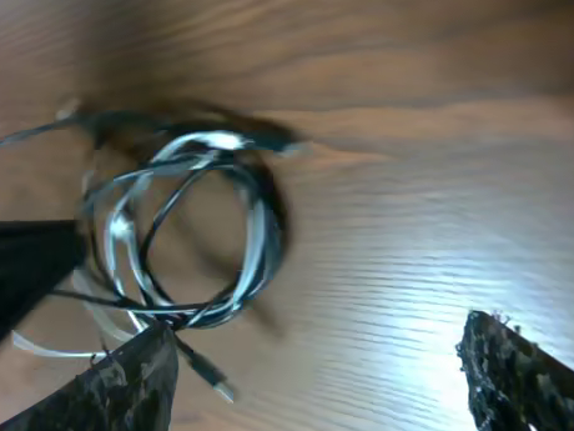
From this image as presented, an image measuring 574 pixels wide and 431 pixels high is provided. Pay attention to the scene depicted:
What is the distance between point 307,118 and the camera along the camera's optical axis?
0.658ft

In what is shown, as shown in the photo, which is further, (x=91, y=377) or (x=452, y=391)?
(x=452, y=391)

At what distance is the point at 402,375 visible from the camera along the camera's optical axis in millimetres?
202

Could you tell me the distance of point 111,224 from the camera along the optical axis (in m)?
0.314

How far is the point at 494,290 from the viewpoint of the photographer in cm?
16.7

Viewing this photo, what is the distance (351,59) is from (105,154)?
0.205m

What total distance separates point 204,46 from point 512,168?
0.172 metres

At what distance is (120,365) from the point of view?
77 millimetres

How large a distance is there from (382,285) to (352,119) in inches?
3.20

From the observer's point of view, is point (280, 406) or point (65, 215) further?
point (65, 215)

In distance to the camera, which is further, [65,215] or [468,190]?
[65,215]

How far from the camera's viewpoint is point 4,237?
0.193m

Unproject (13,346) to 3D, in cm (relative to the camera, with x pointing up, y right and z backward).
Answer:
(-15.7, -32.7, -50.0)

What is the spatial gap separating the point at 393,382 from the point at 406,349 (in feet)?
0.072

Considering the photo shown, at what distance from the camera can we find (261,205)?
22.2 centimetres

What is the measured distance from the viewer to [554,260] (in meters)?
0.151

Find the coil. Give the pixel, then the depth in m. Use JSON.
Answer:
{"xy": [252, 241], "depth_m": 0.229}

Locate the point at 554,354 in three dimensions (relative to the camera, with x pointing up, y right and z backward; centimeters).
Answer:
(-5.7, 11.0, -15.9)
